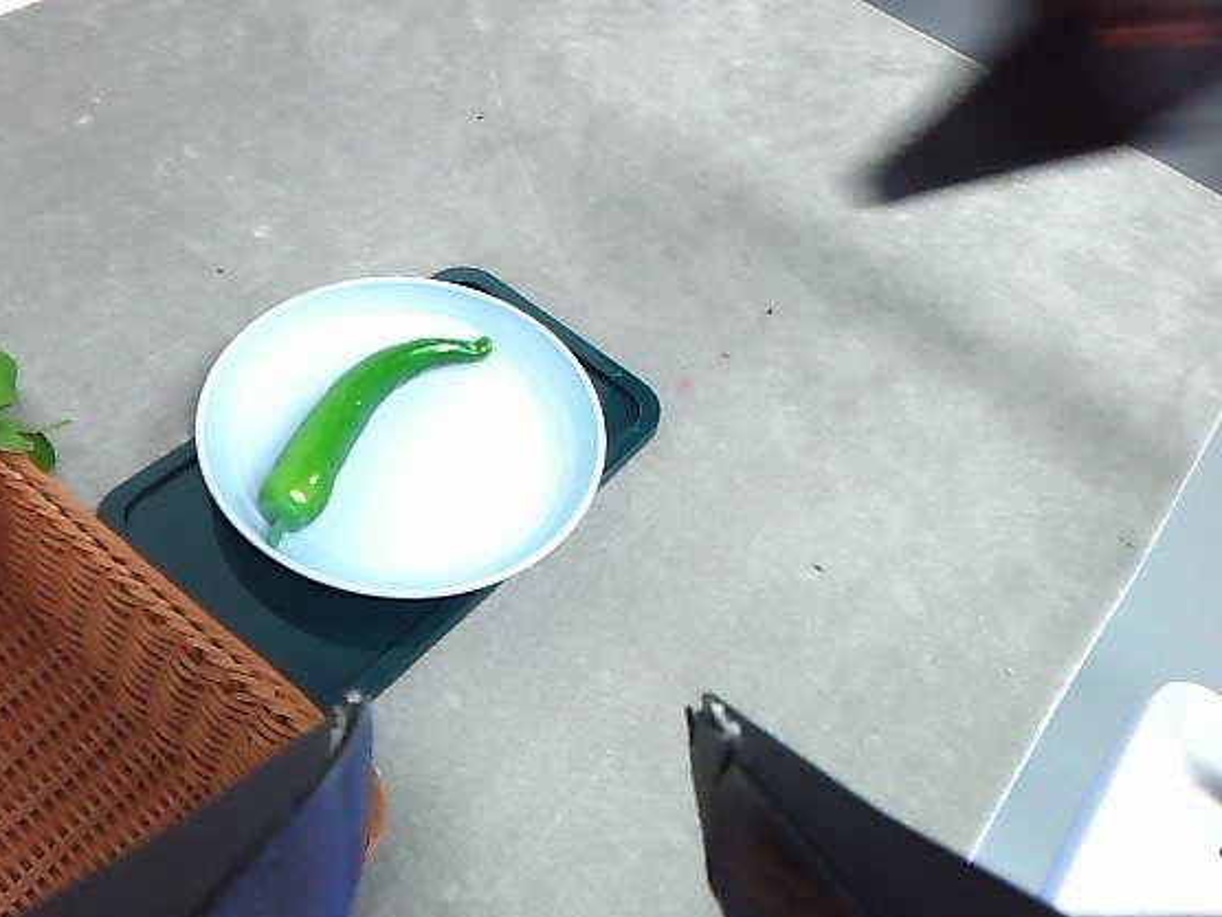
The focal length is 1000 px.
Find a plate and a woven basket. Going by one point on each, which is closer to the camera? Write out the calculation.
Plate: at (471, 471), depth ≈ 51.7 cm
Woven basket: at (38, 704), depth ≈ 41.1 cm
Compare the depths: 41.1 < 51.7
Closer to the camera: woven basket
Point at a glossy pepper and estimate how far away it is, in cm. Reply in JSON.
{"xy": [295, 489], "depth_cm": 46.5}
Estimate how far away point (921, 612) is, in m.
0.509
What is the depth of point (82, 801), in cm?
39.2
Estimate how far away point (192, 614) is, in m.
0.388
